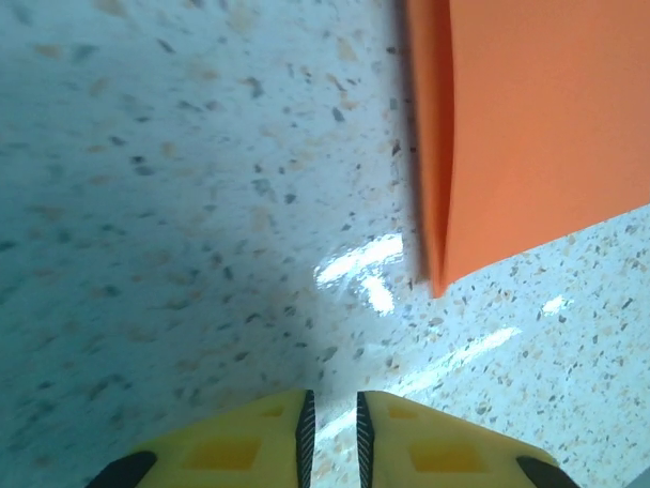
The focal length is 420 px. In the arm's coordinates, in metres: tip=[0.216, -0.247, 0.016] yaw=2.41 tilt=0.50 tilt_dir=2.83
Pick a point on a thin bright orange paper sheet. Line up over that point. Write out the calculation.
Thin bright orange paper sheet: at (540, 91)
Spot straight below the gripper: (322, 392)
Gap right in the picture ≈ 0.059 m
Gap up in the picture ≈ 0.069 m
Picture right, in the arm's axes = (cos(yaw), sin(yaw)) = (cos(2.41), sin(2.41)) = (-0.744, 0.668)
Picture up, in the arm's axes = (-sin(yaw), cos(yaw)) = (-0.668, -0.744)
Move = gap right × picture right + gap up × picture up = 0.059 × (-0.744, 0.668) + 0.069 × (-0.668, -0.744) = (-0.090, -0.012) m
Target = tip + move = (0.216, -0.247) + (-0.090, -0.012) = (0.126, -0.259) m
Length of the move = √((-0.090)² + (-0.012)²) = 0.091 m
Lined up before moving (within 0.02 m)? 0.091 ≥ 0.02, so no
